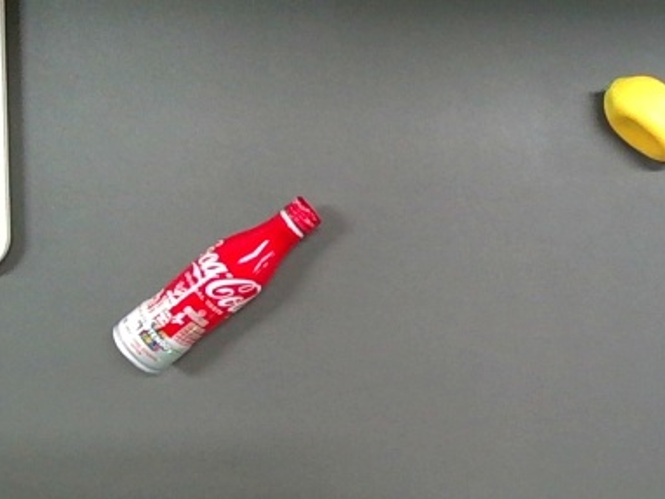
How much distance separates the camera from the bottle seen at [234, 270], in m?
Around 0.522 m.
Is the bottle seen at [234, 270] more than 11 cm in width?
No.
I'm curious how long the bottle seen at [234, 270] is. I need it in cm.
Around 19.4 cm.
